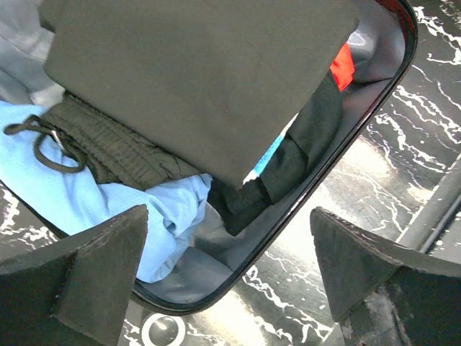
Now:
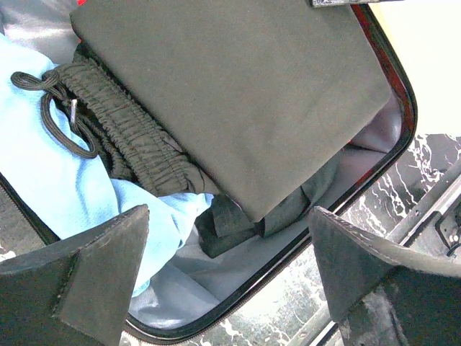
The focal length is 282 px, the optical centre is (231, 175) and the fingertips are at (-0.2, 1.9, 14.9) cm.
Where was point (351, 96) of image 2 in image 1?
[303, 36]
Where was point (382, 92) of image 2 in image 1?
[342, 17]
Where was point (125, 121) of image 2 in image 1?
[99, 134]
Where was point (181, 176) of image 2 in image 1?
[157, 166]
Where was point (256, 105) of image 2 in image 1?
[205, 81]
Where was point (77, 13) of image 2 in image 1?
[48, 64]
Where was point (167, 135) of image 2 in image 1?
[137, 135]
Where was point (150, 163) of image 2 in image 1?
[126, 163]
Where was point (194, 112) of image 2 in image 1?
[153, 107]
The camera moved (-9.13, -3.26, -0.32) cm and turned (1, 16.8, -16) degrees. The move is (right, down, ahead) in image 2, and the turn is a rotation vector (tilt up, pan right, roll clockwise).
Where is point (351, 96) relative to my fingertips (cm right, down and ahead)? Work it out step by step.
Match in image 1: (303, 36)
Lens distortion: small
Without the rotation = (303, 36) rotated by (-1, -16.8, 16) degrees = (252, 61)
Parallax in x = 252 - 351 = -99 px
Pixels from centre = 252 - 231 = 21 px
Depth = (focal length × move right - pixels from centre × move ahead) / parallax = (282 × (-9.13) - 21 × (-0.32)) / (-99) = (-2574.66 - (-6.72)) / (-99) = -2567.94 / (-99) = 25.9 cm
Right of the camera = (x - centre x) × depth / focal length = (351 - 231) × 25.9 / 282 = 11.0 cm
Down from the camera = (y - centre y) × depth / focal length = (96 - 175) × 25.9 / 282 = -7.3 cm
Offset = (right, down, depth) - fingertips = (11.0, -7.3, 25.9) - (-0.2, 1.9, 14.9) = (11.2, -9.2, 11.0) cm
Between the fingers? no
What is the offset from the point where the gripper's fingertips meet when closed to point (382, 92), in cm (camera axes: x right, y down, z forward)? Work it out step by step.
Match in image 1: (342, 17)
Lens distortion: small
Without the rotation = (342, 17) rotated by (-1, -16.8, 16) degrees = (289, 59)
Parallax in x = 289 - 382 = -93 px
Pixels from centre = 289 - 231 = 58 px
Depth = (focal length × move right - pixels from centre × move ahead) / parallax = (282 × (-9.13) - 58 × (-0.32)) / (-93) = (-2574.66 - (-18.56)) / (-93) = -2556.1 / (-93) = 27.5 cm
Right of the camera ≈ 15.0 cm
Down from the camera ≈ -8.2 cm
Offset = (right, down, depth) - fingertips = (15.0, -8.2, 27.5) - (-0.2, 1.9, 14.9) = (15.2, -10.1, 12.6) cm
Between the fingers? no
